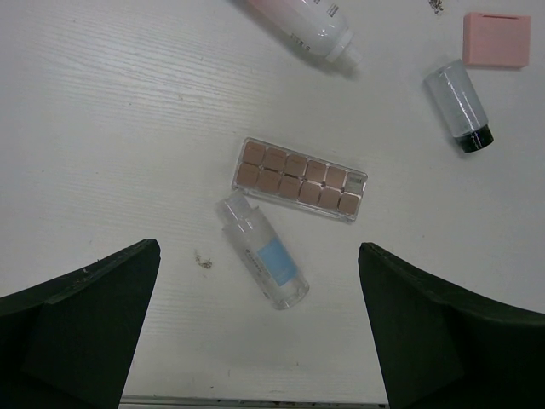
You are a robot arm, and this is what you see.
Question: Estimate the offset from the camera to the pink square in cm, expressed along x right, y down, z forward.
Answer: (24.5, -18.4, 35.4)

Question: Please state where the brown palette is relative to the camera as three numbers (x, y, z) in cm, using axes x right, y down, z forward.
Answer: (0.4, -3.5, 31.5)

